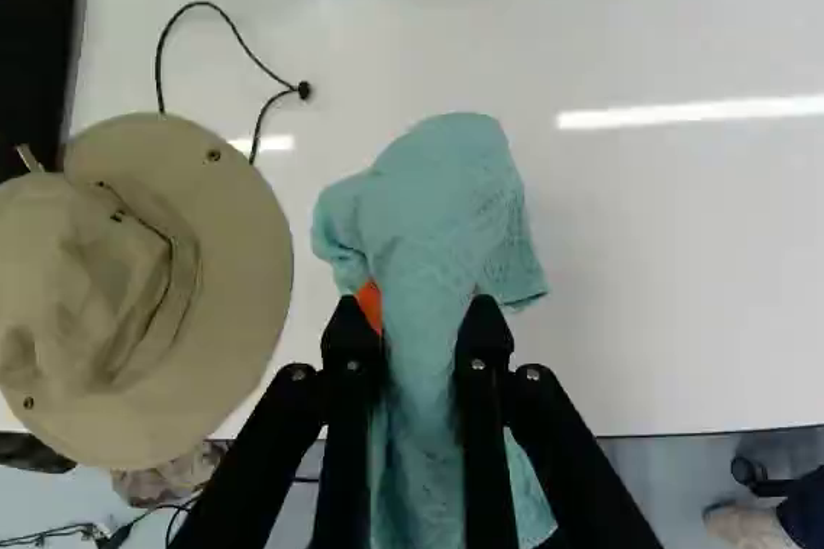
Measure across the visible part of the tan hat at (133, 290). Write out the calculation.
True size ~ 25.3 cm
Edges: (36, 170), (232, 411)
Size in the image = sqrt((232 - 36)**2 + (411 - 170)**2) = 311 px
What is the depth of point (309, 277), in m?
0.315
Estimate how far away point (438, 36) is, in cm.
33.6
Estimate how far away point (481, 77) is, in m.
0.325
